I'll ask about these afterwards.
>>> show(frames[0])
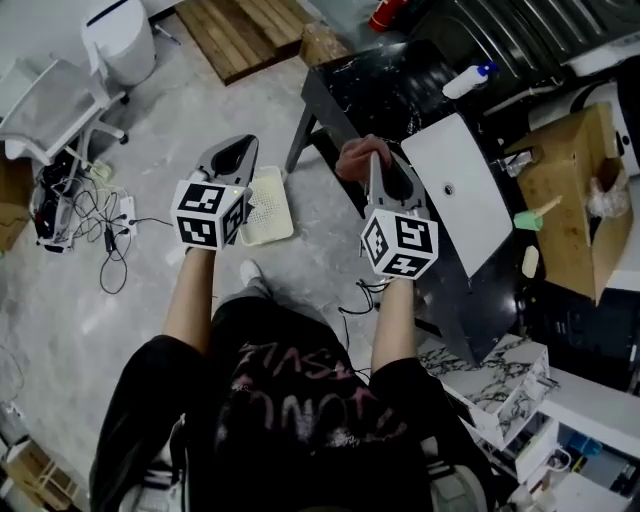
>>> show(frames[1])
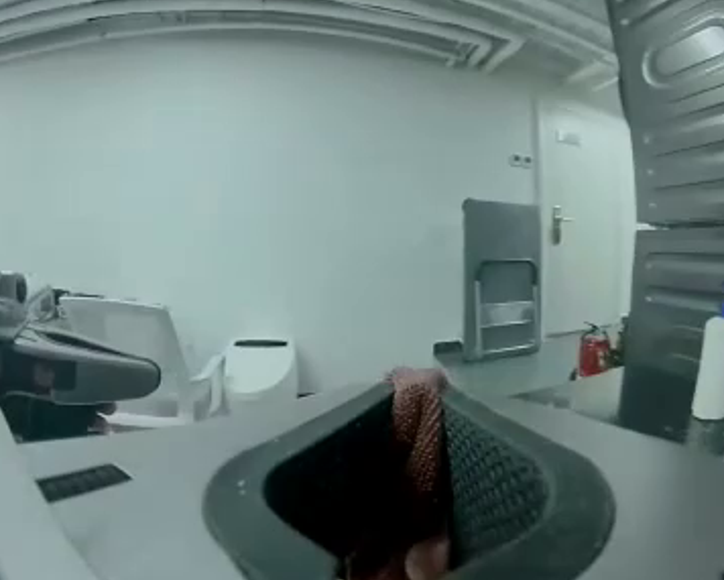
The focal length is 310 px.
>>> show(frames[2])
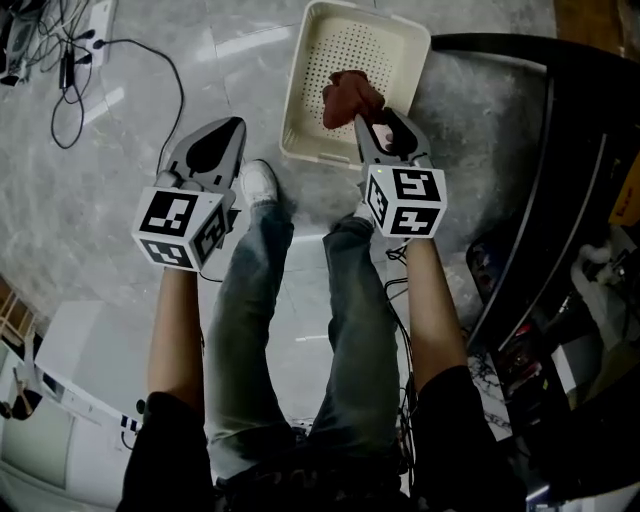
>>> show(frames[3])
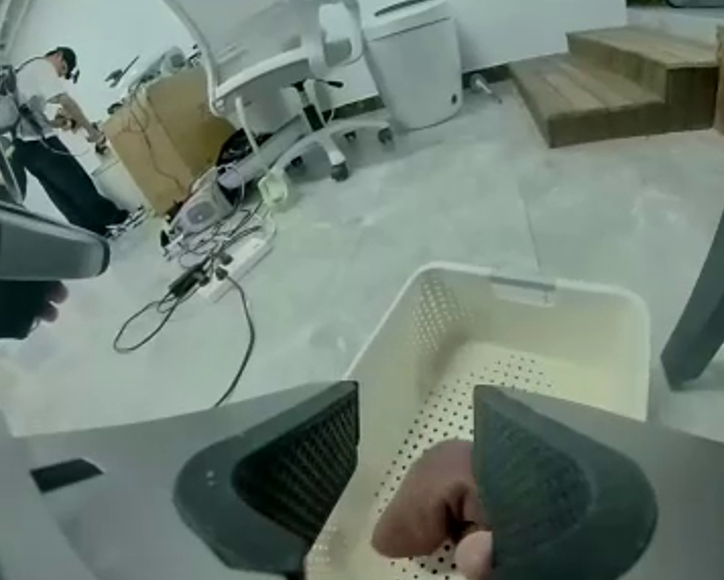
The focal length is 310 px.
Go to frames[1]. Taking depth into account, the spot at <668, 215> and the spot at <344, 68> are 2.12 metres apart.
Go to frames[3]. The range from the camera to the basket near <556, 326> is 0.32 metres.
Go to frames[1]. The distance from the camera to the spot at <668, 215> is 0.56 metres.
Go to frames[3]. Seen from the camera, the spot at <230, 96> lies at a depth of 0.90 metres.
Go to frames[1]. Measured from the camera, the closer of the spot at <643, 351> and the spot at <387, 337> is the spot at <643, 351>.
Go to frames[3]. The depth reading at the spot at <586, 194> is 0.53 metres.
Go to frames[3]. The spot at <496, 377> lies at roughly 0.38 metres from the camera.
